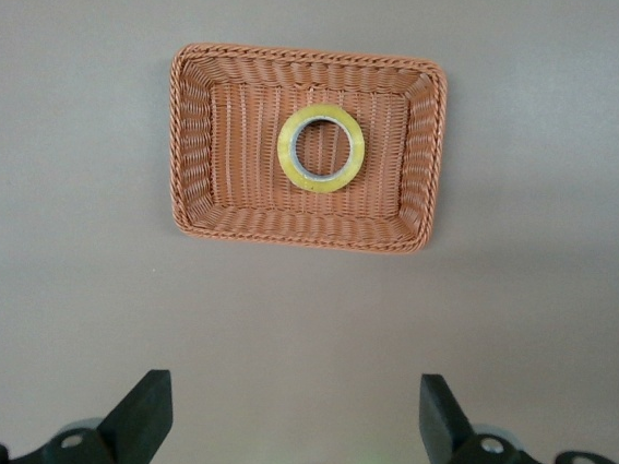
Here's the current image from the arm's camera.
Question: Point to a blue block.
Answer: No blue block in view, so I can't say.

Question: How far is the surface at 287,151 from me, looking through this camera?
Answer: 54.9 centimeters

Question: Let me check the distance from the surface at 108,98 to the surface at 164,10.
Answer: 14.5 centimeters

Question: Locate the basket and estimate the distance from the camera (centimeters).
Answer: 310,55, 52.0 centimeters

